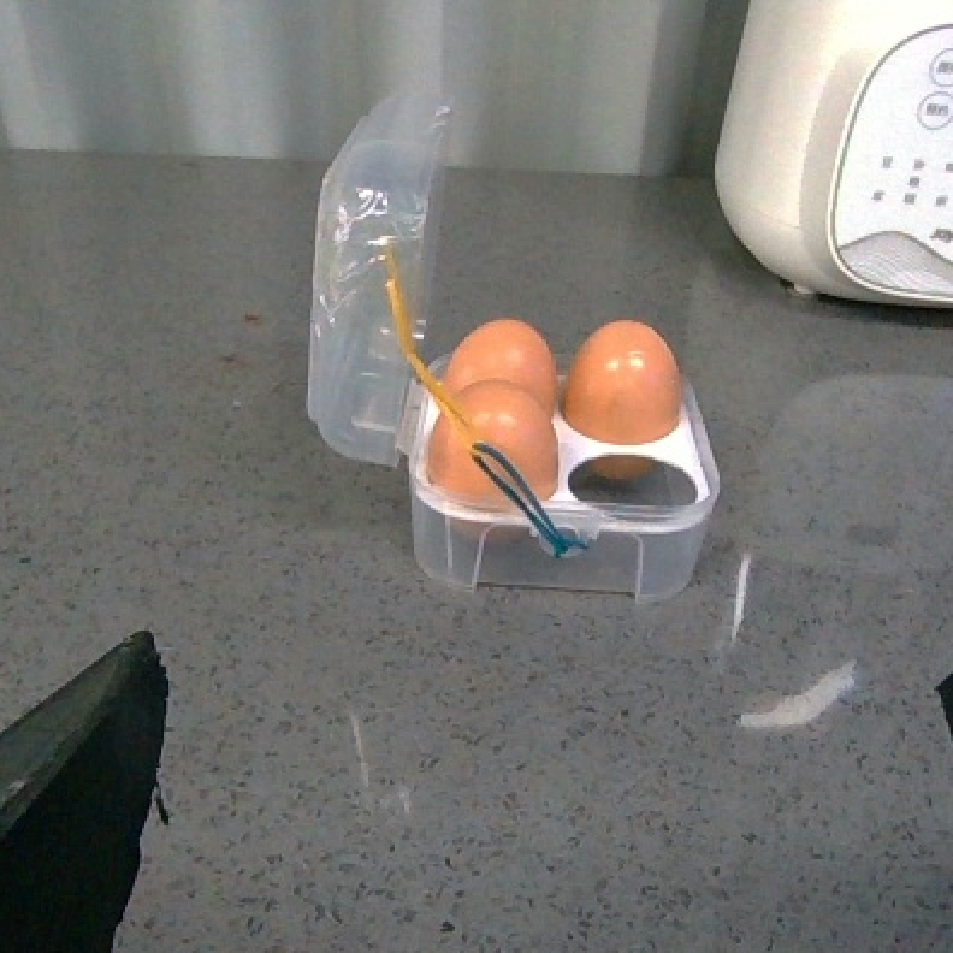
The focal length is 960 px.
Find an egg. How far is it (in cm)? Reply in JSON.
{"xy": [506, 350], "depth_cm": 32.9}
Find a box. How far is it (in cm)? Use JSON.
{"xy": [641, 525], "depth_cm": 29.1}
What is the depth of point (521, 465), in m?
0.288
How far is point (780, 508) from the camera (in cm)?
36.0
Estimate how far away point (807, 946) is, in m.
0.214
